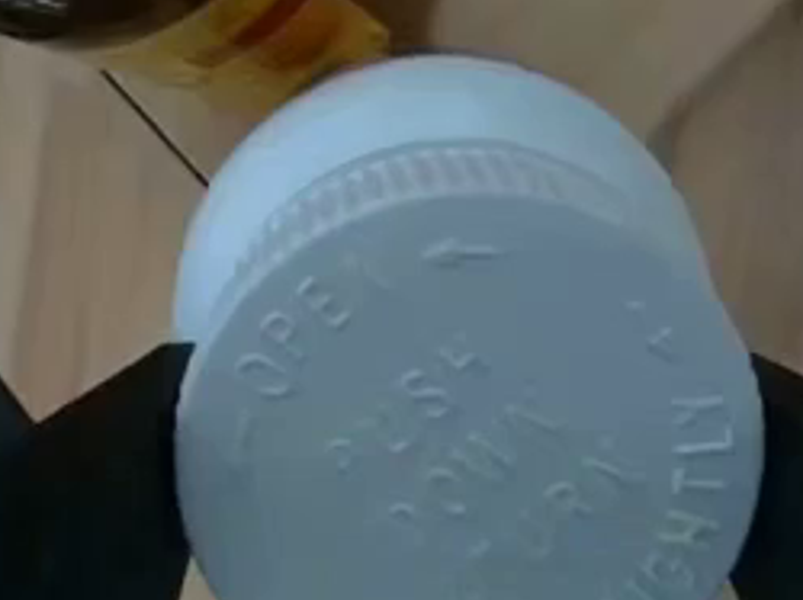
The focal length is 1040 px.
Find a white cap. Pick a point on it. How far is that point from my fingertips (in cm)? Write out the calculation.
Where the fingertips would meet: at (466, 402), depth ≈ 11.0 cm
White cap: at (473, 415), depth ≈ 8.4 cm
Forward = object depth - fingertip depth = 8.4 - 11.0 = -2.6 cm
Right of the fingertips ≈ -0.2 cm
Down from the fingertips ≈ -0.3 cm
Straight-line distance = √(forward² + right² + down²) = √((-2.6)² + (-0.2)² + (-0.3)²) = 2.6 cm
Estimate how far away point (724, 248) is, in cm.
26.1
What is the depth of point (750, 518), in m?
0.091
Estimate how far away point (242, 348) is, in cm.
8.5
